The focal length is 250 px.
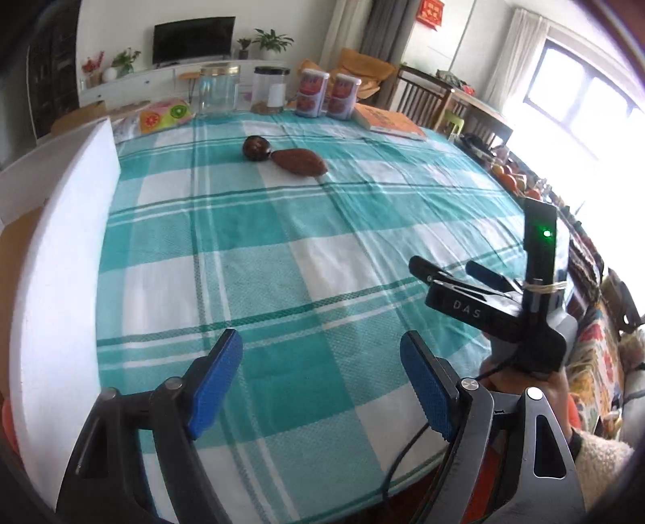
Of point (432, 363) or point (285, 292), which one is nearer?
point (432, 363)

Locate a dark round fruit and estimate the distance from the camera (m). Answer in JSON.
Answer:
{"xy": [255, 148], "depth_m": 0.335}

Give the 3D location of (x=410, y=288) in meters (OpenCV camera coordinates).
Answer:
(0.098, 0.023, 0.256)

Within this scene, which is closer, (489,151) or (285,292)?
(285,292)

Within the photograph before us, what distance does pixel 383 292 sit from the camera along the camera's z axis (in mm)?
245

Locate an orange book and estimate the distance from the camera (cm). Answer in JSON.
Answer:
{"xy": [388, 120], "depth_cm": 57.4}

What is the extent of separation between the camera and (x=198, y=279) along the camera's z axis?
8.29 inches

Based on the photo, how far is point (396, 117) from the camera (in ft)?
2.014

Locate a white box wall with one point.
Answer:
(61, 262)

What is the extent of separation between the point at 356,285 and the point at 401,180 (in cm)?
26.1

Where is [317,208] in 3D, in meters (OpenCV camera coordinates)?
(-0.003, -0.073, 0.305)

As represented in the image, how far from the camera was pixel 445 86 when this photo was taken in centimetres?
142.4

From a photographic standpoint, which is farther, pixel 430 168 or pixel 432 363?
pixel 430 168

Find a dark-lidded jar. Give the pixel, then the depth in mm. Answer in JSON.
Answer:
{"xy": [271, 89], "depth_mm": 446}

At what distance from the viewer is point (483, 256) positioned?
332mm

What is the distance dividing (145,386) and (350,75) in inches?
99.08

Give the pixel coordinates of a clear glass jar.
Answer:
(219,90)

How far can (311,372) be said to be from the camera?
7.19 inches

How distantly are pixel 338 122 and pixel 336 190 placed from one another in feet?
1.044

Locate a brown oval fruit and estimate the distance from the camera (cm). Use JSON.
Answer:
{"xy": [299, 161], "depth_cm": 32.4}

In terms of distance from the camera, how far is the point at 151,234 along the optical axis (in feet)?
0.744

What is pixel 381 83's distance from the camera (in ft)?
6.500

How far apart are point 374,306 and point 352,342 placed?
4.5 centimetres
